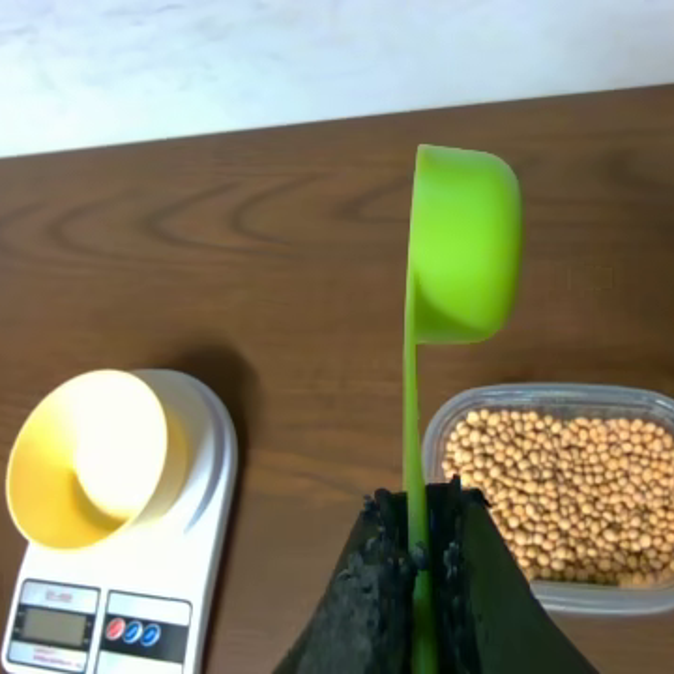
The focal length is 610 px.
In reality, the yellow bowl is 125 mm wide.
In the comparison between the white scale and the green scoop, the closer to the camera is the green scoop.
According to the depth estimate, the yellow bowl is 437 mm from the camera.
